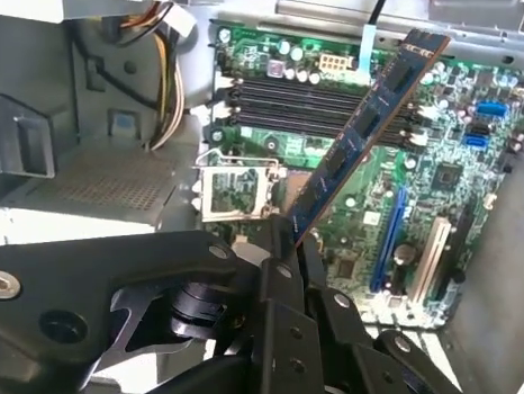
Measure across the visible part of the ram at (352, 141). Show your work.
Physical size: about 7.0 cm
Opposite edges: (293, 224), (431, 34)
Size in the image = sqrt((431 - 293)^2 + (224 - 34)^2) = 235 px
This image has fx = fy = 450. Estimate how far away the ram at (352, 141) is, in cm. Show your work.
Distance from the camera = focal length * physical size / size in the image = 450 * 7.0 / 235 = 13.4 cm
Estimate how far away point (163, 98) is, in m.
0.337
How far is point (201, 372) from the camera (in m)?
0.080
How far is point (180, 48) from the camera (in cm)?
33.1
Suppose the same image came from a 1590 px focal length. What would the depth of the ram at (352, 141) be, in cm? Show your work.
Distance from the camera = focal length * physical size / size in the image = 1590 * 7.0 / 235 = 47.4 cm
